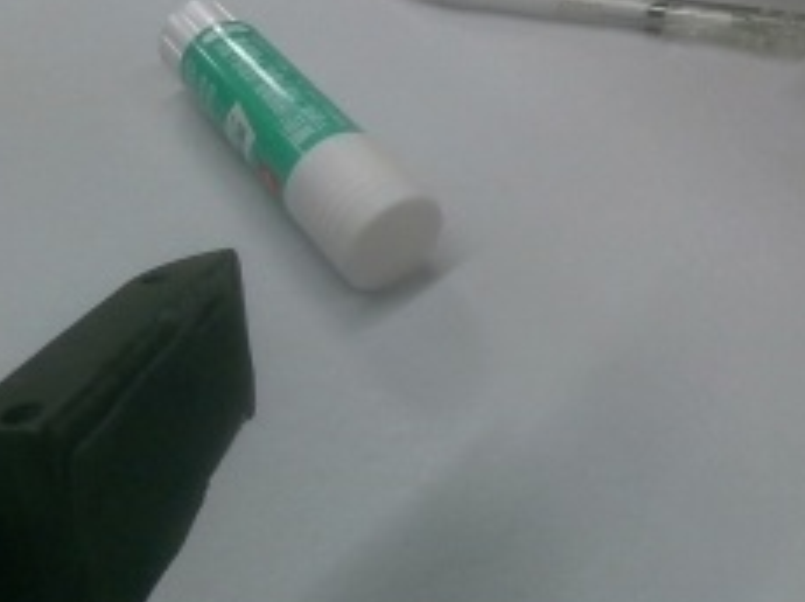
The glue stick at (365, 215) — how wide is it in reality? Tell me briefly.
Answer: Maybe 2.3 cm.
